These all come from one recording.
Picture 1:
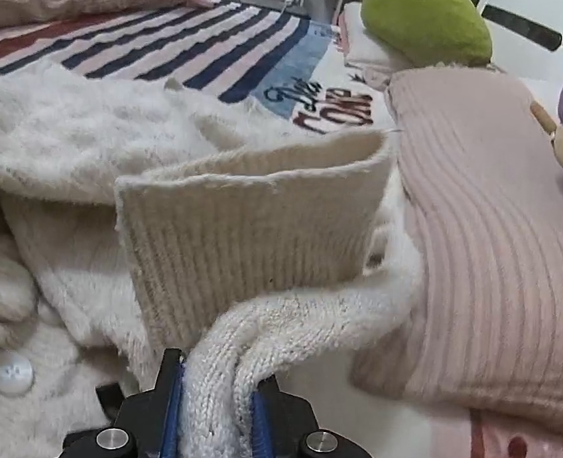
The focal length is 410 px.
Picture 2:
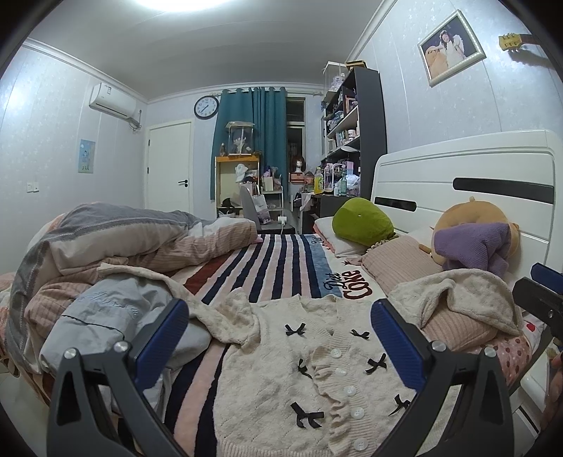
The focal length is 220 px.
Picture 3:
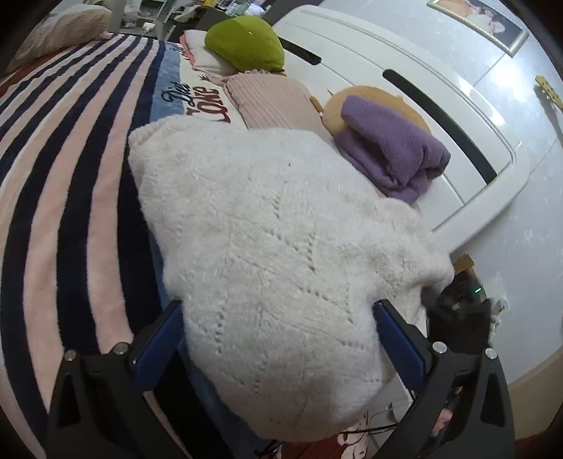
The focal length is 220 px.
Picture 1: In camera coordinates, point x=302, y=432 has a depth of 8.0 cm.
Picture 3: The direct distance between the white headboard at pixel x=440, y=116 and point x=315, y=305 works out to 75.6 cm.
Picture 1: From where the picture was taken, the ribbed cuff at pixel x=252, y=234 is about 12.8 cm away.
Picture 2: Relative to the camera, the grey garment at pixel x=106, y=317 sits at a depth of 26.4 cm.
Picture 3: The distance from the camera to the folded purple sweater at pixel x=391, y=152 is 35.8 cm.
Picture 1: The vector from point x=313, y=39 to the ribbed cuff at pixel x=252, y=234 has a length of 103.0 cm.
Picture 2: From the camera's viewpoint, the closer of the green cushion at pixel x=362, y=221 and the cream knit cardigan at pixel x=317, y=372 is the cream knit cardigan.
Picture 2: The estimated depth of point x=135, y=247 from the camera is 58.7 cm.
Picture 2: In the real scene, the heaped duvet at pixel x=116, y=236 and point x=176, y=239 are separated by 36.6 cm, point to point.
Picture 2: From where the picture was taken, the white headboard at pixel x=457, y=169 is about 69.0 cm away.
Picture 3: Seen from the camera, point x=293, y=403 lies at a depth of 8.3 cm.
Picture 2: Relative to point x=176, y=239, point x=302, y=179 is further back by 244.6 cm.
